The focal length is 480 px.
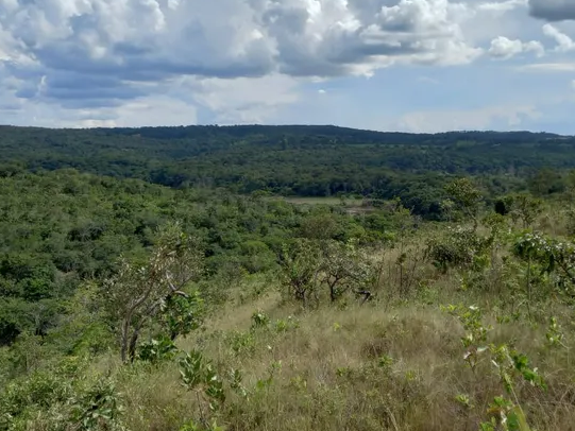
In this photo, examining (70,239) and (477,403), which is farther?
(70,239)

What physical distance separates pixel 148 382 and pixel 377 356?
1.99 metres

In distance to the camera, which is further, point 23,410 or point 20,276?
point 20,276

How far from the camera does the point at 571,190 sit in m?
27.2

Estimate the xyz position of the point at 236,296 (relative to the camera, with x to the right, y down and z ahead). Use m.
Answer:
(-1.87, 3.12, 19.13)

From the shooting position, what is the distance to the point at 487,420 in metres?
2.86

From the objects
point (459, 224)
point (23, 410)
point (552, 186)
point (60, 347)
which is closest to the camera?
point (23, 410)

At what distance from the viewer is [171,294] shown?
683cm

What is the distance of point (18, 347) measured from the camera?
29.1m

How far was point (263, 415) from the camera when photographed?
3.41m

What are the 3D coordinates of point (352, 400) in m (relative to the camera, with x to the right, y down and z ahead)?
(0.46, 1.27, 3.33)

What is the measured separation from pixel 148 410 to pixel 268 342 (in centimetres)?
183

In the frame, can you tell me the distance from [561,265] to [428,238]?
5349 millimetres

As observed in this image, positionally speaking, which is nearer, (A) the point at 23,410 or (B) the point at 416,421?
(B) the point at 416,421

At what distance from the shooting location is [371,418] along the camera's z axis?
3.06m

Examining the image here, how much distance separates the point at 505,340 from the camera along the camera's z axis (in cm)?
410

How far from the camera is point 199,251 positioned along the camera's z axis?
25.3 ft

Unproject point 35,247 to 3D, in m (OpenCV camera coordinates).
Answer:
(-29.36, 3.73, 61.40)

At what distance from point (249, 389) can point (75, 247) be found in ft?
217

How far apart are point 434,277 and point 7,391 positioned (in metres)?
7.76

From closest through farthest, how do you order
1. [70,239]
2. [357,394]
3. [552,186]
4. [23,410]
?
[357,394], [23,410], [552,186], [70,239]

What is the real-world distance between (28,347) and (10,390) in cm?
2640

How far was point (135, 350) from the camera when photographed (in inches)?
258
